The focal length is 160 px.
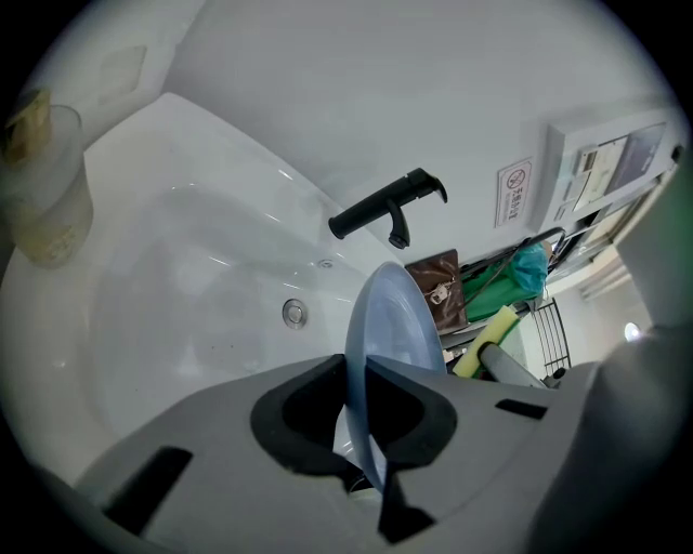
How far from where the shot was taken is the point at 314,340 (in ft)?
1.114

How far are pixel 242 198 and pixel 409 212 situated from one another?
0.373 meters

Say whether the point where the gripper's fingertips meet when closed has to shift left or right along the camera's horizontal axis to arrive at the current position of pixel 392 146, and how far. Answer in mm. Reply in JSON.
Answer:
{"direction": "right", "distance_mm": 75}

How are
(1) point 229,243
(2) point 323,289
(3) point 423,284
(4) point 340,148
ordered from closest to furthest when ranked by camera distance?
1. (1) point 229,243
2. (4) point 340,148
3. (2) point 323,289
4. (3) point 423,284

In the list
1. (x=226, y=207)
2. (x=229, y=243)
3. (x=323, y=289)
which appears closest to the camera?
(x=226, y=207)

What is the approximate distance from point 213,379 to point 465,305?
2.698ft

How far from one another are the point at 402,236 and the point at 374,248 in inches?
8.64

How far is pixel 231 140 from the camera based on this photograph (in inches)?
6.24

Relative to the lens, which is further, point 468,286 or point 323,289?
point 468,286

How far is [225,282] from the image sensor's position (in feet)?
0.726

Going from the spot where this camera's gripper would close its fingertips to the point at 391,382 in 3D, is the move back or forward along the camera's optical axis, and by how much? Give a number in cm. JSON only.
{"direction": "back", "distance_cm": 4.0}

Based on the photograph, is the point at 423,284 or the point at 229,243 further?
the point at 423,284

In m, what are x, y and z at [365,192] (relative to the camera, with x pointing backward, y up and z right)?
(-0.332, 0.182, 0.041)

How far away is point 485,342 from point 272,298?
0.323m

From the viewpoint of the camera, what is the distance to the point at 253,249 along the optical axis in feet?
0.768

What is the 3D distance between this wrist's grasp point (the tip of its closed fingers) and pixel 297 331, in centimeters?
23.7

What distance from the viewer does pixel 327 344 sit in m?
0.364

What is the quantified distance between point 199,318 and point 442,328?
0.825 metres

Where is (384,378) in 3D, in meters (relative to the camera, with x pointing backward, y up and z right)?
(-0.075, -0.053, 0.020)

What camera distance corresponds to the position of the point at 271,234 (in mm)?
221

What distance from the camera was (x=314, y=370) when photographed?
80 millimetres

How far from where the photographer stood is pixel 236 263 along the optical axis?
0.241m

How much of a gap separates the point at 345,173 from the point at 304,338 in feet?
1.126

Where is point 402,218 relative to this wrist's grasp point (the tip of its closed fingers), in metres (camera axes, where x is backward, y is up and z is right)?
(-0.106, 0.134, 0.070)

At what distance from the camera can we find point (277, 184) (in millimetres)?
218

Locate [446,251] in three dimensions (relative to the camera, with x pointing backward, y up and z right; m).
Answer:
(-0.558, 0.090, 0.376)
